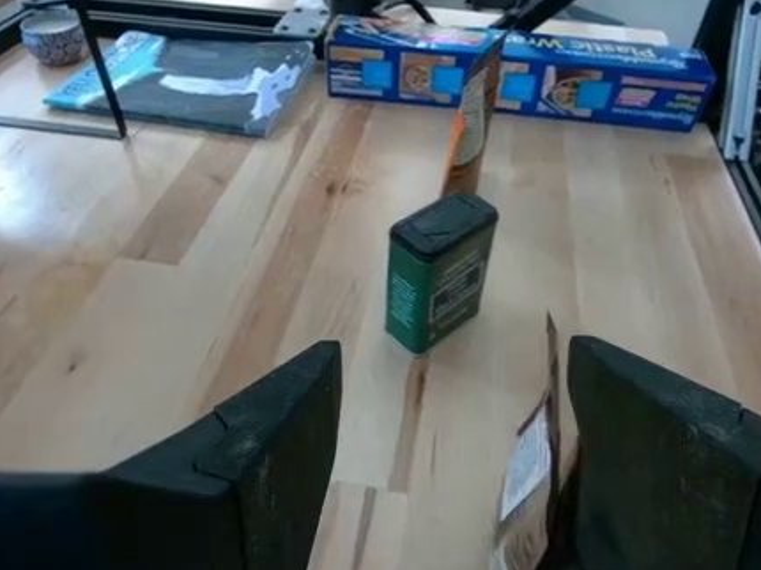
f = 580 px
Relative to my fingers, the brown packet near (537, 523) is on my right.
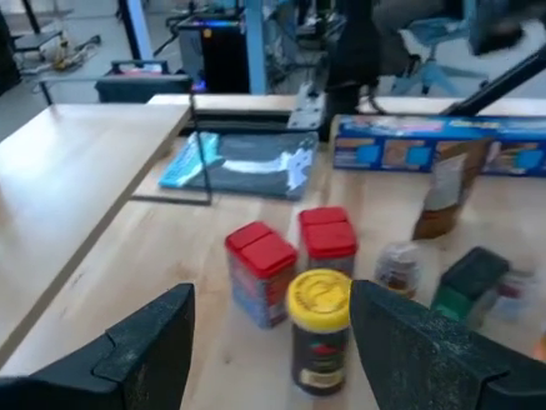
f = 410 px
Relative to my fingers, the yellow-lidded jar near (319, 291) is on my right.
